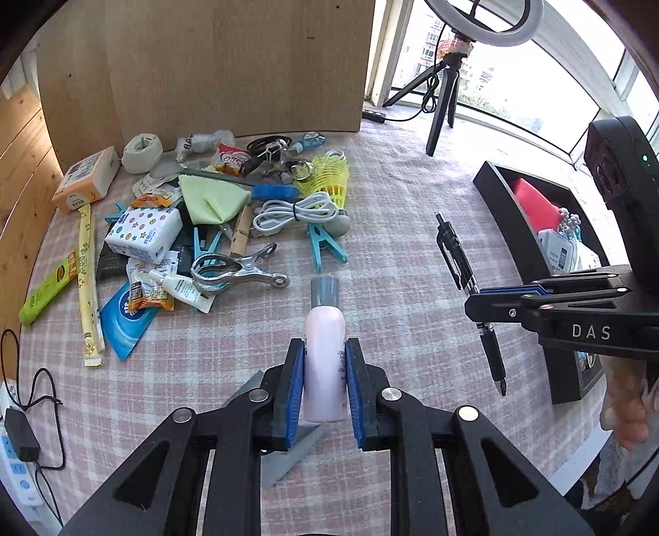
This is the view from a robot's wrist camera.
(1) Where along the depth axis is the checked cloth at (391, 255), counting from the camera?
Solution: 25.1 centimeters.
(2) Where along the depth axis is pixel (293, 410), counting from the camera?
Solution: 7.5 centimeters.
(3) Where along the depth axis is pixel (484, 340), counting from the camera?
Solution: 14.5 centimeters.
(4) Where along the depth axis is pixel (410, 343), counting from the camera?
Solution: 21.3 centimeters.
(5) Where along the depth axis is pixel (377, 148), counting from the camera?
Solution: 33.4 centimeters.
(6) Where along the depth axis is pixel (485, 96), counting from the camera?
Solution: 41.4 centimeters.
(7) What's the camera depth reading for pixel (536, 283)?
Solution: 12.6 centimeters.
